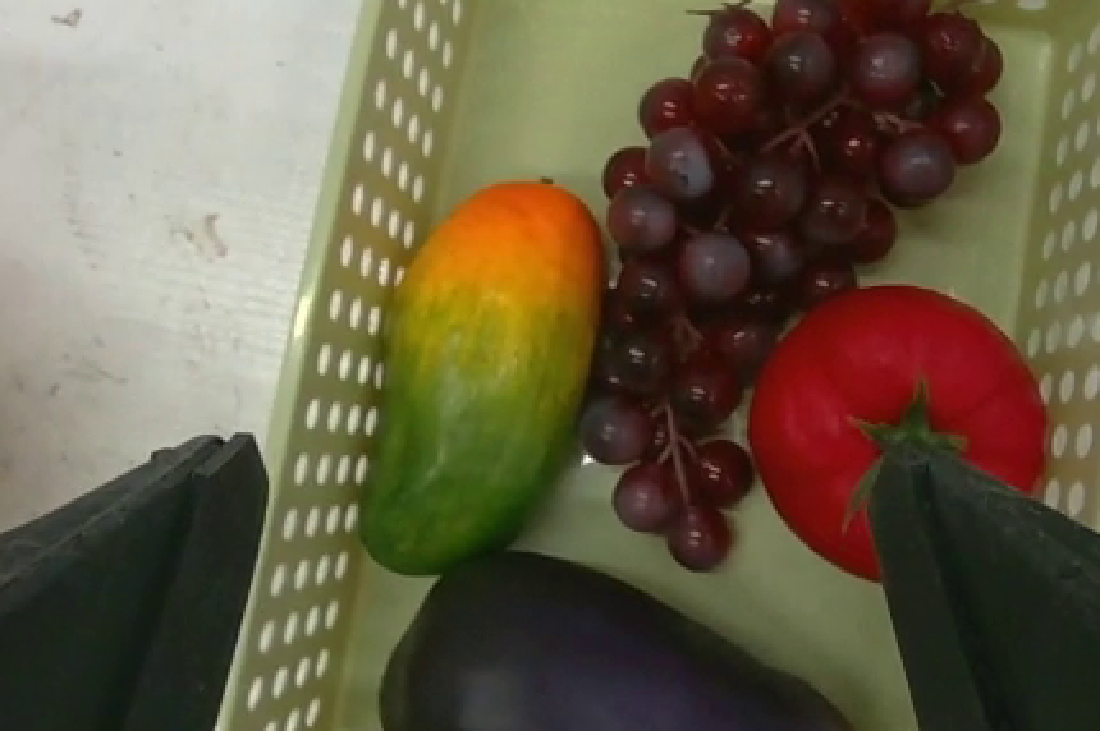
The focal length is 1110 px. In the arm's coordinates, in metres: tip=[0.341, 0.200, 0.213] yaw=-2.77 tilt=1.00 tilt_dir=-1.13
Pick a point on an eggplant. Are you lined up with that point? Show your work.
Eggplant: pixel (589, 722)
Spot straight below the gripper: (633, 460)
Offset right in the image ≈ -0.009 m
Offset up in the image ≈ -0.066 m
Image right, in the arm's axes = (cos(yaw), sin(yaw)) = (cos(-2.77), sin(-2.77)) = (-0.932, -0.363)
Image up, in the arm's axes = (-sin(yaw), cos(yaw)) = (0.363, -0.932)
Move = offset right · image right + offset up · image up = -0.009 · (-0.932, -0.363) + (-0.066) · (0.363, -0.932) = (-0.016, 0.065) m
Target = tip + move = (0.341, 0.200) + (-0.016, 0.065) = (0.325, 0.265) m
Length of the move = √((-0.016)² + 0.065²) = 0.067 m
Lined up (within 0.02 m)? 0.067 ≥ 0.02, so no
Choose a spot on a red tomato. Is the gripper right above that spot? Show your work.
Red tomato: pixel (891, 353)
Spot straight below the gripper: (633, 460)
Offset right in the image ≈ 0.070 m
Offset up in the image ≈ 0.028 m
Image right, in the arm's axes = (cos(yaw), sin(yaw)) = (cos(-2.77), sin(-2.77)) = (-0.932, -0.363)
Image up, in the arm's axes = (-sin(yaw), cos(yaw)) = (0.363, -0.932)
Move = offset right · image right + offset up · image up = 0.070 · (-0.932, -0.363) + 0.028 · (0.363, -0.932) = (-0.055, -0.052) m
Target = tip + move = (0.341, 0.200) + (-0.055, -0.052) = (0.286, 0.148) m
Length of the move = √((-0.055)² + (-0.052)²) = 0.076 m
Lined up (within 0.02 m)? 0.076 ≥ 0.02, so no
